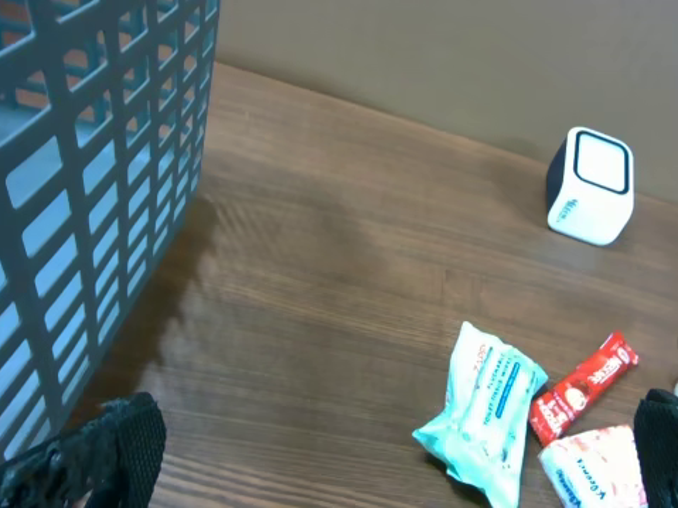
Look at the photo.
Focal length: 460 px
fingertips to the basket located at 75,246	6.5 inches
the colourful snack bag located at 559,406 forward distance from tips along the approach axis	7.9 inches
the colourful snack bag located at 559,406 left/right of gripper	right
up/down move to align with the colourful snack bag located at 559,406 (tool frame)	down 7.7 inches
